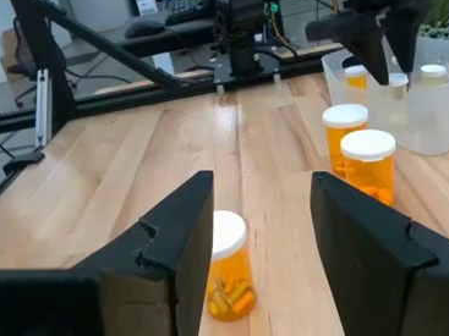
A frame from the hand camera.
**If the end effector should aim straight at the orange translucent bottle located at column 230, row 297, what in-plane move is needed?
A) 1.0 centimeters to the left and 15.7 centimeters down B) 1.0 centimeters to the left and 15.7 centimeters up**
A

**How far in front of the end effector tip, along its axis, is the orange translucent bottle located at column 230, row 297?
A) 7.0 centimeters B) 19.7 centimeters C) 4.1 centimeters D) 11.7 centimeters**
D

